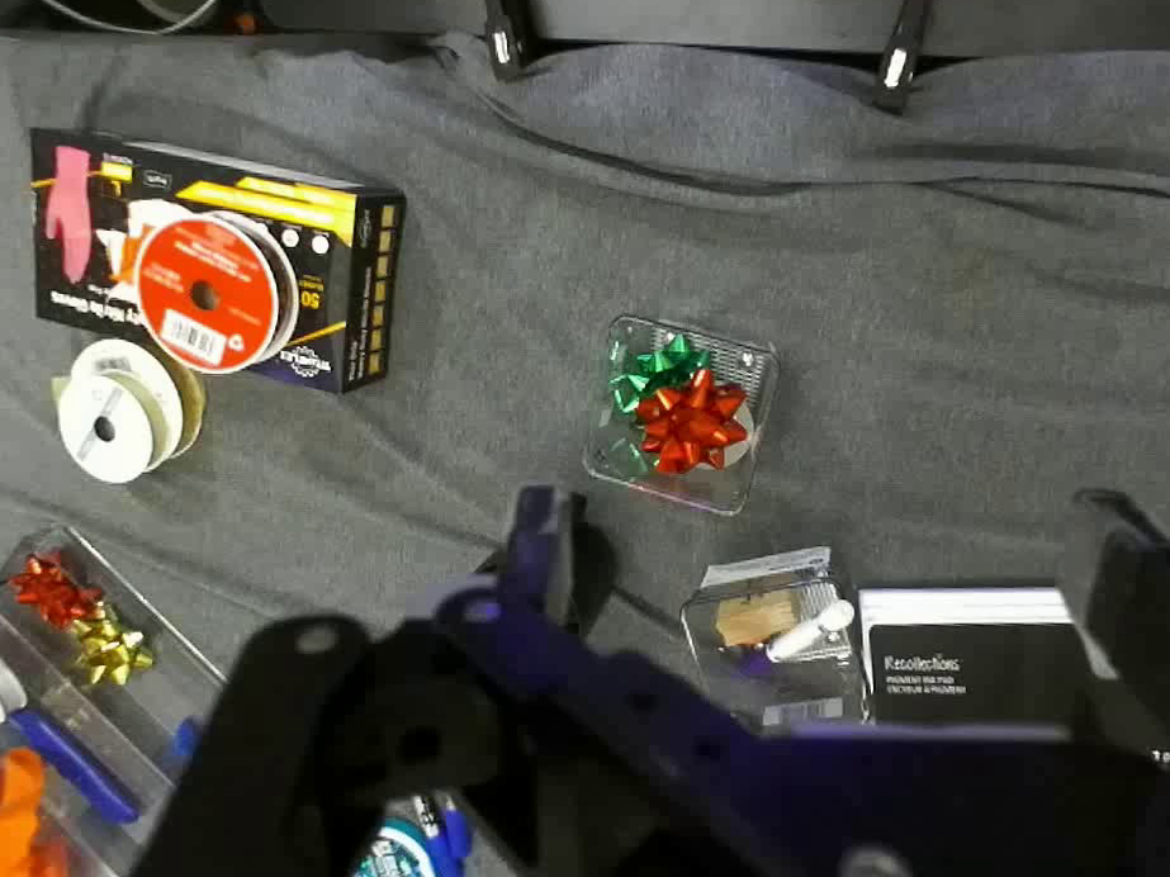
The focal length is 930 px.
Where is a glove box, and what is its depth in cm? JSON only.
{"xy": [370, 294], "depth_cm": 62.2}
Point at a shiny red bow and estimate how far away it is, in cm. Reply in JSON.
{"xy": [691, 422], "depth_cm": 56.3}
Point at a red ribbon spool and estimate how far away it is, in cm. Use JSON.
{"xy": [207, 290], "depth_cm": 58.5}
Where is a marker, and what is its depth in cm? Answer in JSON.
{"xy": [777, 650], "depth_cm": 59.8}
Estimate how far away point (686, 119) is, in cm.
55.1
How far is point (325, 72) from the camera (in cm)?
61.6
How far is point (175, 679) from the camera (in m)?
0.785
